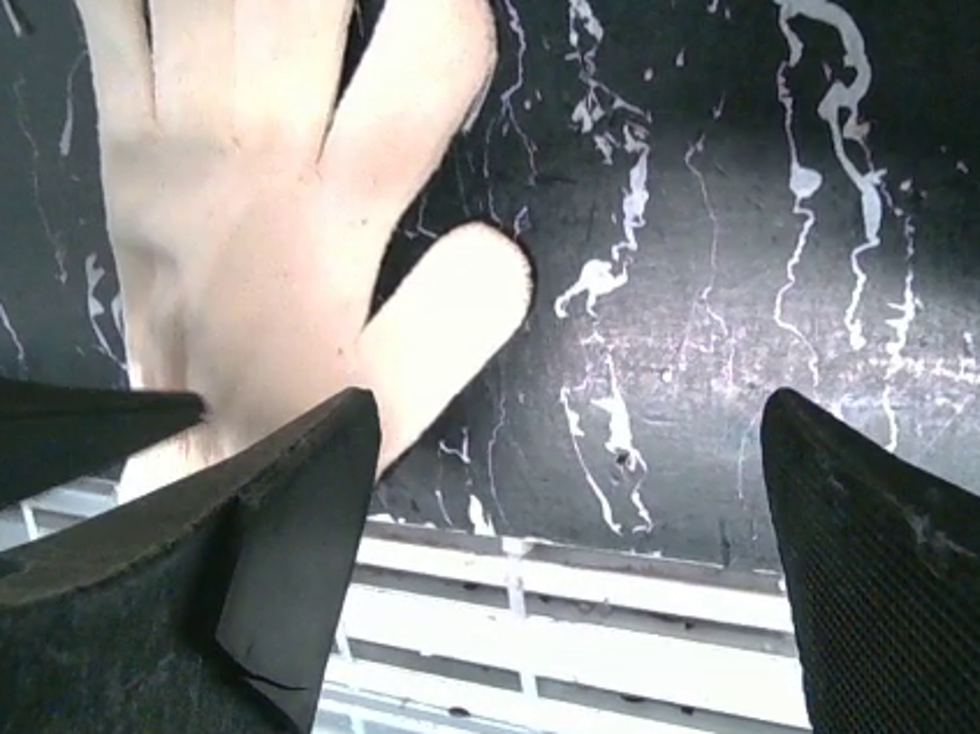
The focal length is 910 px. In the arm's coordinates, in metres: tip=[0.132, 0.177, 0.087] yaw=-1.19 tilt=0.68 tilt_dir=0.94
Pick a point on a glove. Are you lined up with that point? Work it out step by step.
Glove: at (256, 202)
Going straight down, the gripper lands at: (705, 284)
Gap right in the picture ≈ -0.124 m
Gap up in the picture ≈ 0.012 m
Picture right, in the arm's axes = (cos(yaw), sin(yaw)) = (cos(-1.19), sin(-1.19)) = (0.372, -0.928)
Picture up, in the arm's axes = (-sin(yaw), cos(yaw)) = (0.928, 0.372)
Move = gap right × picture right + gap up × picture up = -0.124 × (0.372, -0.928) + 0.012 × (0.928, 0.372) = (-0.035, 0.120) m
New position = tip + move = (0.132, 0.177) + (-0.035, 0.120) = (0.097, 0.297) m
Distance to move = √((-0.035)² + 0.120²) = 0.125 m
Lined up (within 0.02 m)? 0.125 ≥ 0.02, so no
